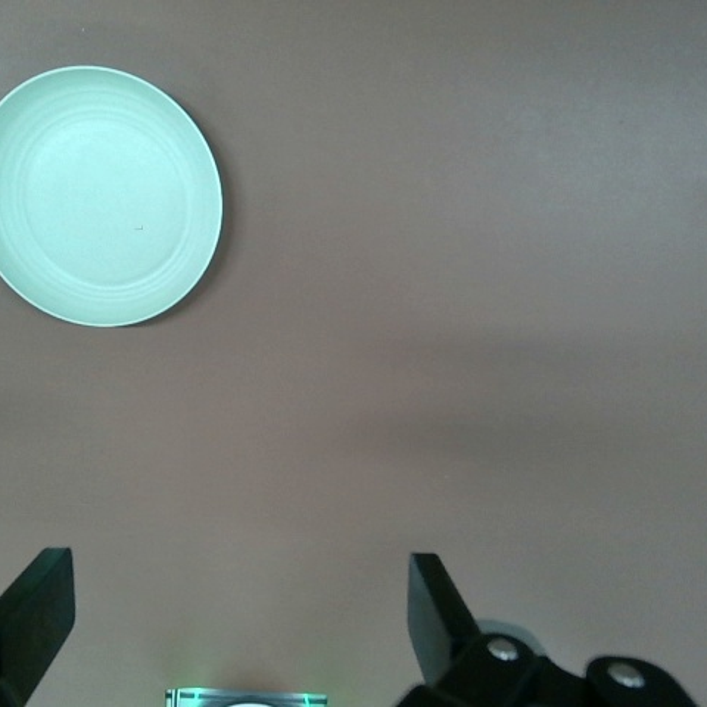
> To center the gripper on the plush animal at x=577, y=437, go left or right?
I can't tell, because I don't see any plush animal.
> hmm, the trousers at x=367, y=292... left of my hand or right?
I don't see any trousers in this image.
